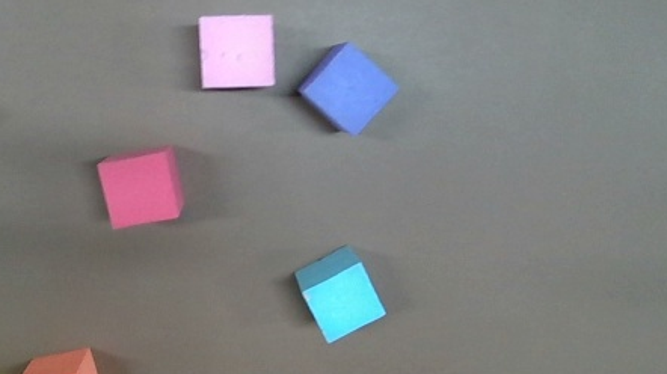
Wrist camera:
Which way should a wrist camera swing, right or left, to re-center its view from the pink block at pixel (237, 45) to the blue block at pixel (347, 86)? -> right
Which way, left or right in the image, would the blue block at pixel (347, 86) be shoved if the pink block at pixel (237, 45) were pushed straight into it? -> right
